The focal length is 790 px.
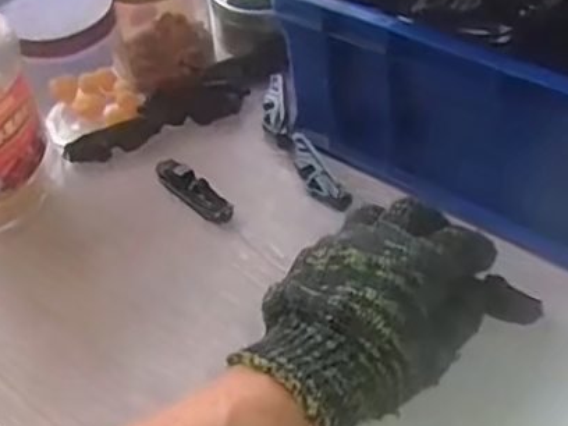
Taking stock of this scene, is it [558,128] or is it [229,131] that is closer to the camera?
[558,128]

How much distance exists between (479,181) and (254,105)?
0.675ft

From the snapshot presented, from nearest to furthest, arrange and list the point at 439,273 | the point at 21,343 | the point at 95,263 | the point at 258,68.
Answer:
the point at 439,273, the point at 21,343, the point at 95,263, the point at 258,68

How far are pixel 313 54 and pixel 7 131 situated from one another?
209 mm

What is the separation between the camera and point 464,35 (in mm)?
444

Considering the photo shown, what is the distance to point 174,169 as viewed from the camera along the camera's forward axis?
0.57 m

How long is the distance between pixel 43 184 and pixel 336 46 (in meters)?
0.23

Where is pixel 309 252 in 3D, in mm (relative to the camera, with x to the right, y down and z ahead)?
(14, 23, 448)

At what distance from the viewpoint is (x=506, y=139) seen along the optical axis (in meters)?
0.47

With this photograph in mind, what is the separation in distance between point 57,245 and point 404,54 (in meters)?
0.26

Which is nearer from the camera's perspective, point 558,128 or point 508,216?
point 558,128

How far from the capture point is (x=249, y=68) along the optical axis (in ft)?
2.18

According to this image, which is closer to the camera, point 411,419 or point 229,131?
point 411,419

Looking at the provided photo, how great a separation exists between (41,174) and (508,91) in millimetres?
324

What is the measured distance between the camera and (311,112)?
0.59 m

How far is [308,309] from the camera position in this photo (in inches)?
16.31

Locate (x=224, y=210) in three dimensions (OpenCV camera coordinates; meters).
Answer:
(-0.041, -0.001, 0.548)

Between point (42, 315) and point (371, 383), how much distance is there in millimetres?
228

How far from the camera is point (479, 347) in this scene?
45.4 centimetres

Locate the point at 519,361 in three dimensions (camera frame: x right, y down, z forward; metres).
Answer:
(0.131, 0.083, 0.447)

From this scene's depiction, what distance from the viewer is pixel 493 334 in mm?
458

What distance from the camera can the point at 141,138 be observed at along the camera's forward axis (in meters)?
0.62

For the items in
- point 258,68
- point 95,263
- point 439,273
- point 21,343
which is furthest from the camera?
point 258,68
